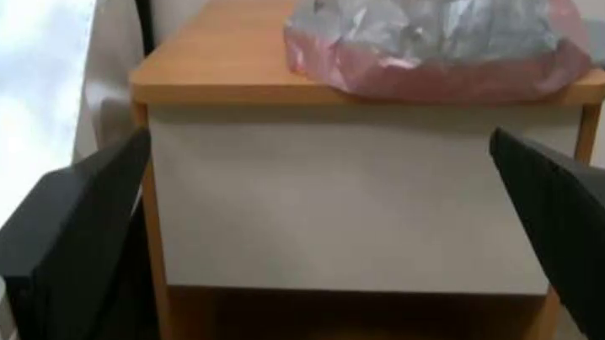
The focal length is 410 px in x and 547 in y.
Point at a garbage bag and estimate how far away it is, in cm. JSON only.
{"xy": [498, 35], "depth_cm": 27.5}
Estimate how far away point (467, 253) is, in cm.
36.8
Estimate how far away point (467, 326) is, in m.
0.571
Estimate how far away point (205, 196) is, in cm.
36.9
